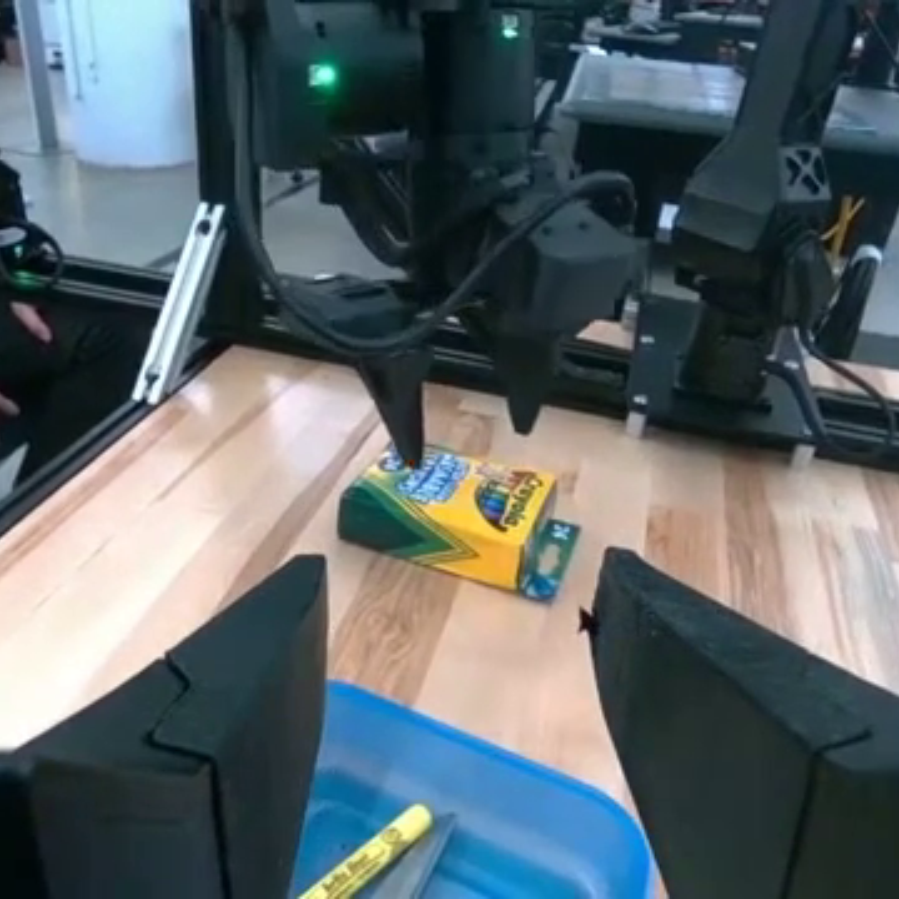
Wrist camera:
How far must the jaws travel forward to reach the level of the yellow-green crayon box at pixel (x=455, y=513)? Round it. 27 cm
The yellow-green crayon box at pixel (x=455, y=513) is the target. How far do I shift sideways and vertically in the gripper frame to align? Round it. 3 cm right / 11 cm down
